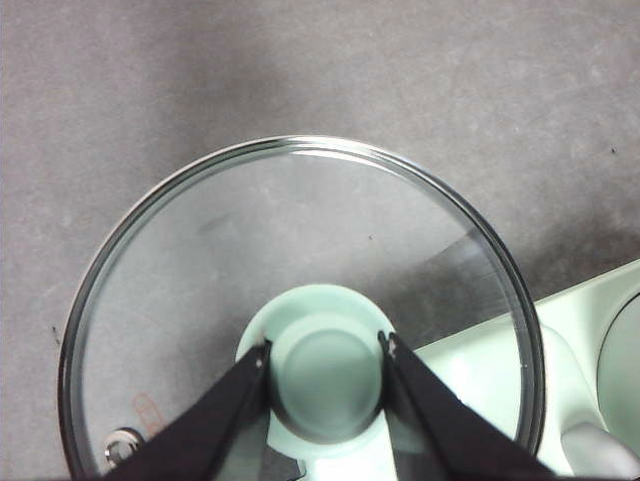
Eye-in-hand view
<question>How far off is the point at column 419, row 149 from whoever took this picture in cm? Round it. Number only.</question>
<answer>37</answer>
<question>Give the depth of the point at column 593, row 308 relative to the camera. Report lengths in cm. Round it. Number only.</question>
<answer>30</answer>
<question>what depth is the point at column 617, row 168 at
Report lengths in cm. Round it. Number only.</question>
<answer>38</answer>
